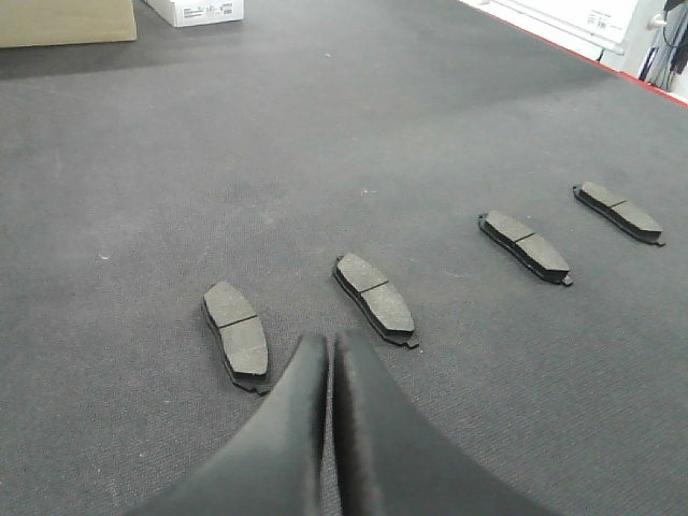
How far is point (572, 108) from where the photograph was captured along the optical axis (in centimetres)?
81.1

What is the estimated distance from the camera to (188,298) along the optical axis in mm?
444

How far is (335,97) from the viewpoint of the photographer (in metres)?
0.781

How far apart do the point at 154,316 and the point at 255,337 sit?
8.8cm

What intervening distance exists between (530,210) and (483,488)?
0.557 metres

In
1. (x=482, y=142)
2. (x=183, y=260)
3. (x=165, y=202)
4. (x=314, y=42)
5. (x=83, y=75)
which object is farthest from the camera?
(x=314, y=42)

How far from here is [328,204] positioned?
565 mm

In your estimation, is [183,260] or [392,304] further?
[183,260]

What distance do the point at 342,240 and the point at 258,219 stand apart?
0.289 ft

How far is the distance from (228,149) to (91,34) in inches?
15.94

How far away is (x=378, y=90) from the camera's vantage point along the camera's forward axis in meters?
0.811

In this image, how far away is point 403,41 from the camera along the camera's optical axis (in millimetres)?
998

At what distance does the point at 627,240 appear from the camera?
555mm

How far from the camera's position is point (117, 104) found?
2.336 ft

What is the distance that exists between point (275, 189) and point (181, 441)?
300 millimetres

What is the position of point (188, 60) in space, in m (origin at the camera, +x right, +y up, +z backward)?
(-0.224, 0.278, -0.848)

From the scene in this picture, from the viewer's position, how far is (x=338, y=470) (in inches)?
3.72

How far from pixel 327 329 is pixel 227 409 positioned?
0.102 m

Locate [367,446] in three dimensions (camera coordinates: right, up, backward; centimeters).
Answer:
(0.5, -3.0, -7.7)

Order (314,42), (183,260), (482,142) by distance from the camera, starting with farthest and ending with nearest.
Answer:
(314,42), (482,142), (183,260)

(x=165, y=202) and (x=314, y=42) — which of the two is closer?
(x=165, y=202)

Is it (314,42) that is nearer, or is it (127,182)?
(127,182)

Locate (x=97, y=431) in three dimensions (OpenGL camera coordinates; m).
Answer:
(-0.151, -0.127, -0.347)
